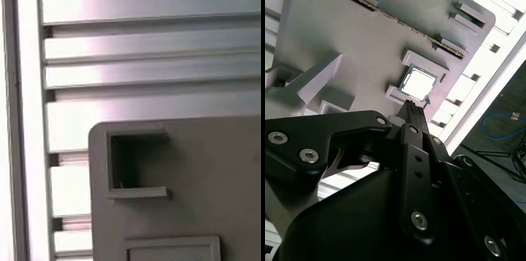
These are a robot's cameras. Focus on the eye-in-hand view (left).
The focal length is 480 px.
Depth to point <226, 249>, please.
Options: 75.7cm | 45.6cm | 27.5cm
27.5cm
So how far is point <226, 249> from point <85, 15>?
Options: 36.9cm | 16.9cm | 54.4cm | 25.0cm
16.9cm
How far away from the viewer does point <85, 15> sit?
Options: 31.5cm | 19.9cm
31.5cm
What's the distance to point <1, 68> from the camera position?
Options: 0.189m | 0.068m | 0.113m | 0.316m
0.316m
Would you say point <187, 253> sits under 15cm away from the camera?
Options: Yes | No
No
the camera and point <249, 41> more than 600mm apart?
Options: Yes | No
No
